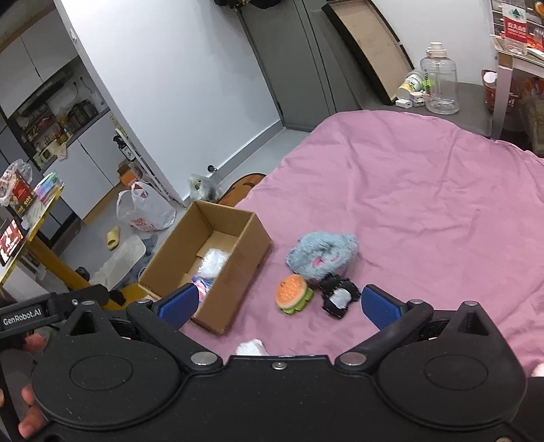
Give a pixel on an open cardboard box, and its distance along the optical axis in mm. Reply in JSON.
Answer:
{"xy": [238, 272], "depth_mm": 383}

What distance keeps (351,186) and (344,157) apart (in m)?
0.099

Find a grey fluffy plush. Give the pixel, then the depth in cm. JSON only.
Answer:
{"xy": [321, 255], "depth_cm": 35.3}

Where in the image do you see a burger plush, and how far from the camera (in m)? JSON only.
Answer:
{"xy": [293, 292], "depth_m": 0.362}

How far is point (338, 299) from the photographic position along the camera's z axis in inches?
12.83

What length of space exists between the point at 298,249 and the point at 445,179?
0.323 metres

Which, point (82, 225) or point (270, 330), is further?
point (82, 225)

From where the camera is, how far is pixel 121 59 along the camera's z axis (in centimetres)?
86.3

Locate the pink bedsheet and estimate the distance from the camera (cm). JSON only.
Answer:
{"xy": [425, 211], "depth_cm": 38.8}

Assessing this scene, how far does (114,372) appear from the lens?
1.68 inches

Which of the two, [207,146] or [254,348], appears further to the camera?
[207,146]

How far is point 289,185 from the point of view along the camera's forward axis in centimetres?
56.5

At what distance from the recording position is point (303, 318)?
1.170 feet

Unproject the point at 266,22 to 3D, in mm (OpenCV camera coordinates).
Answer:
(-77, -1157, 1113)

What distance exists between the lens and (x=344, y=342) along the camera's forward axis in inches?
12.15

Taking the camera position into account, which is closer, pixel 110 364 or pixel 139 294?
pixel 110 364

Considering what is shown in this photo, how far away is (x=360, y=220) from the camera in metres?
0.425

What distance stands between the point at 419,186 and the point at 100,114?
8.390 ft

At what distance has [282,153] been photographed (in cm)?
155.1

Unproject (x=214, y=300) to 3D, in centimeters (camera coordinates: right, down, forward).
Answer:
(-9.3, 11.0, 34.4)

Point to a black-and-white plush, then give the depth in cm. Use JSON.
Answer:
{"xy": [338, 296], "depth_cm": 32.7}

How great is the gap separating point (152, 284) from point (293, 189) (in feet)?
1.142
